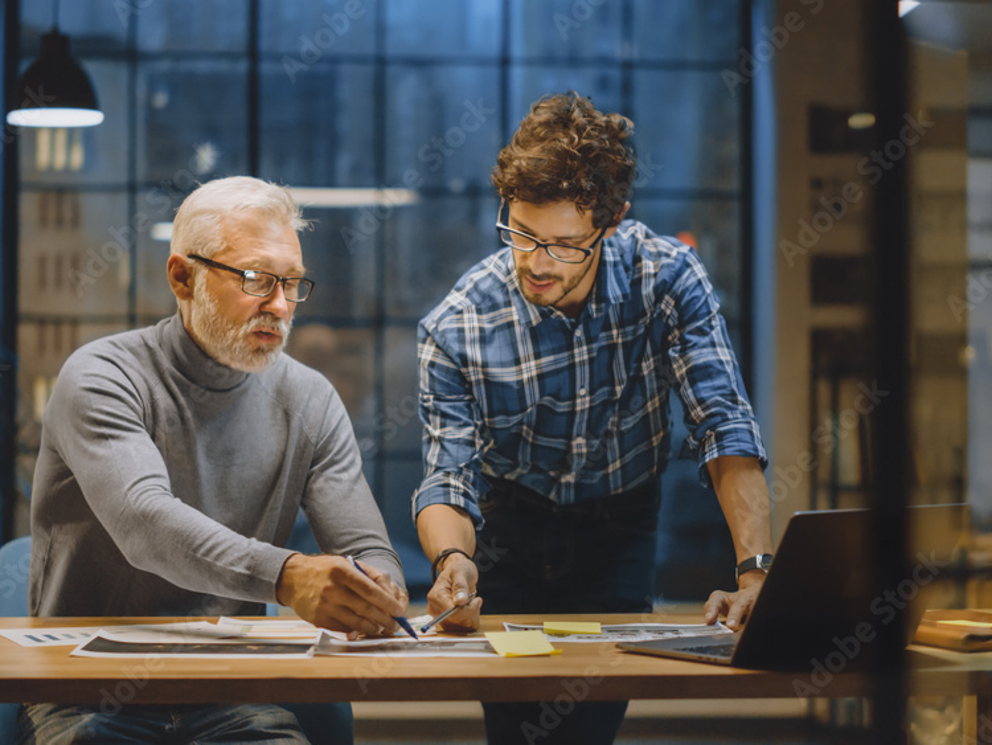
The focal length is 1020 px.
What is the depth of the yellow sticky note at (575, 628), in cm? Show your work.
Edge pixels: (542, 629), (601, 629)
Actual size ≈ 8.8 cm
Apparent size = 601 - 542 = 59 px
Depth = focal length * actual size / apparent size = 1020 * 8.8 / 59 = 152.1 cm
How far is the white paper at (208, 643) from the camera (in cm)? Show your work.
Edge pixels: (87, 640), (315, 641)
Actual size ≈ 30.4 cm
Apparent size = sqrt((315 - 87)^2 + (641 - 640)^2) = 228 px
Depth = focal length * actual size / apparent size = 1020 * 30.4 / 228 = 136.0 cm
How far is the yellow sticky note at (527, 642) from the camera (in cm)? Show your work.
Edge pixels: (485, 633), (560, 653)
Actual size ≈ 10.3 cm
Apparent size = sqrt((560 - 485)^2 + (653 - 633)^2) = 78 px
Depth = focal length * actual size / apparent size = 1020 * 10.3 / 78 = 134.7 cm
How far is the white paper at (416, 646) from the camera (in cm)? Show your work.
Edge pixels: (317, 642), (494, 649)
Actual size ≈ 23.8 cm
Apparent size = sqrt((494 - 317)^2 + (649 - 642)^2) = 177 px
Depth = focal length * actual size / apparent size = 1020 * 23.8 / 177 = 137.2 cm
